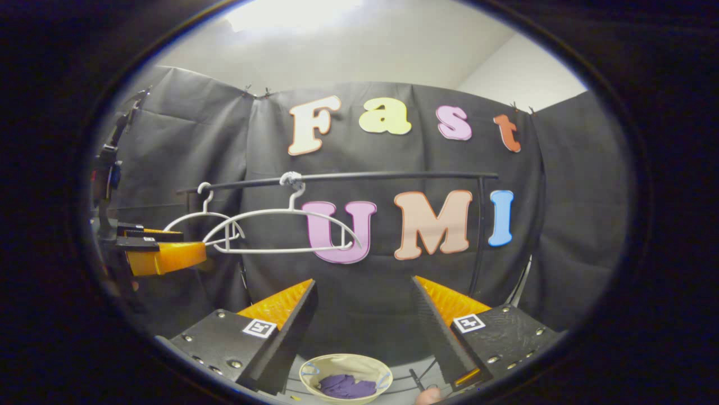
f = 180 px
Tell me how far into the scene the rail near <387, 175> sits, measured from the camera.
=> 15.2 inches
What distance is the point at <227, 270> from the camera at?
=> 22.1 inches
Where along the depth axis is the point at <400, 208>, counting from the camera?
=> 28.1 inches
